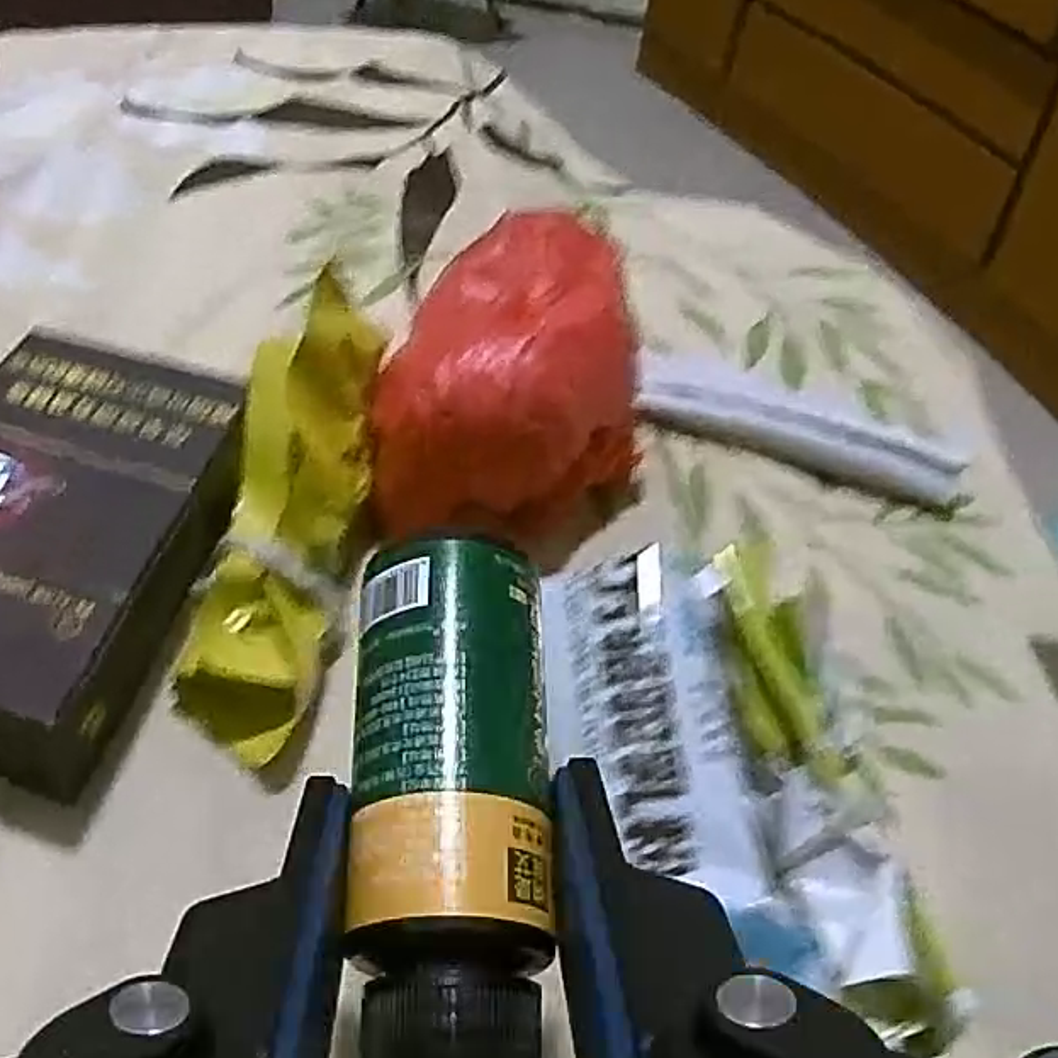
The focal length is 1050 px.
After turning this image 90 degrees to the left, is the yellow wrapper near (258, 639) in the bottom or top half?
bottom

For someone facing the lens head-on, which arm, right or left, would have to reach across their body to touch the yellow wrapper?
left

